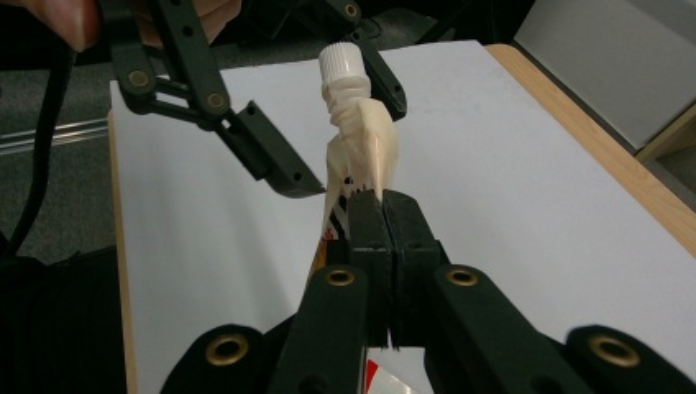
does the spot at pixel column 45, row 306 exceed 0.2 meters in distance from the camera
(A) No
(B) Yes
B

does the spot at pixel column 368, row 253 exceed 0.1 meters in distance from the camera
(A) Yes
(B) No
B

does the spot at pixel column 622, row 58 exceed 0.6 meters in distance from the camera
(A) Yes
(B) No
A

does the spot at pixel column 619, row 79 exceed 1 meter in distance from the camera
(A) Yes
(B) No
A

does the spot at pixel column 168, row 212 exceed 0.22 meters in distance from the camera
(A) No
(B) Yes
B

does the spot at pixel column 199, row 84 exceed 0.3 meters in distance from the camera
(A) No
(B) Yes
A

